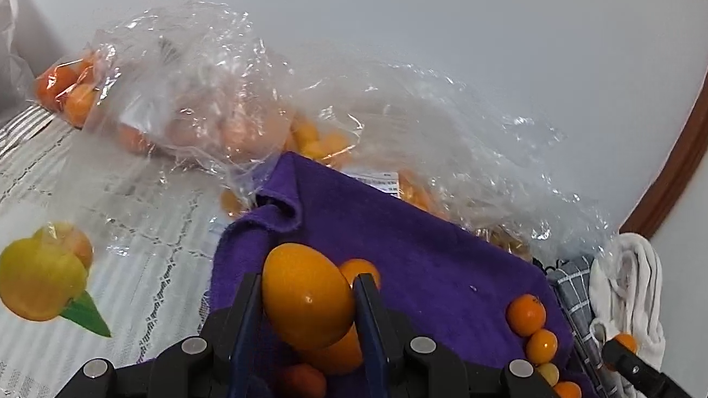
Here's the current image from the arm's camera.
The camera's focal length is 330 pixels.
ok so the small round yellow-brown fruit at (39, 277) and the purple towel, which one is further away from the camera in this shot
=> the purple towel
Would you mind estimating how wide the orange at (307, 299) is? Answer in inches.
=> around 1.1 inches
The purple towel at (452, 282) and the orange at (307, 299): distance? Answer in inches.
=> around 8.8 inches
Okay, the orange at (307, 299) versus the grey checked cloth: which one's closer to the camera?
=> the orange
